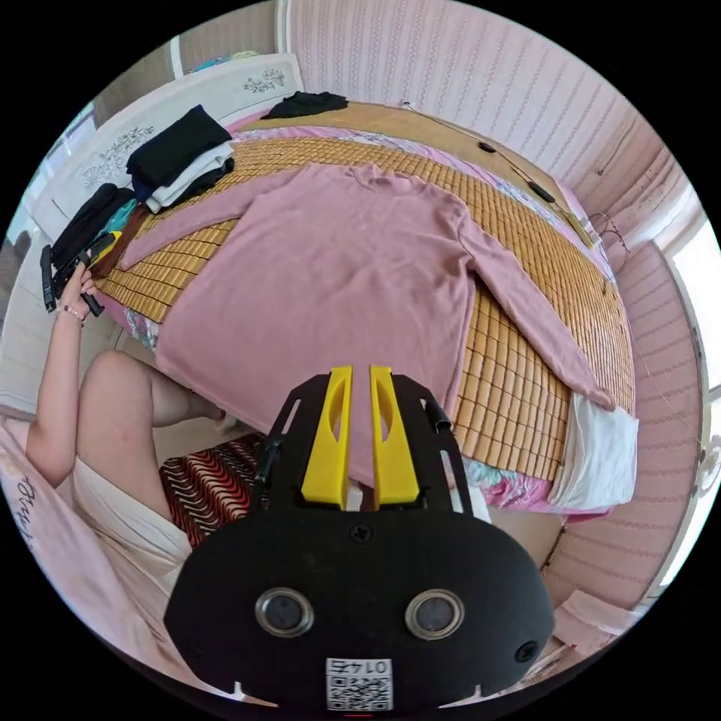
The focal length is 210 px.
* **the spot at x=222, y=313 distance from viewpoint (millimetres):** 272
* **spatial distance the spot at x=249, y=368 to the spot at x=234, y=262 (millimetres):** 193
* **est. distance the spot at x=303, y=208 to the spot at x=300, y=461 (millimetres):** 446
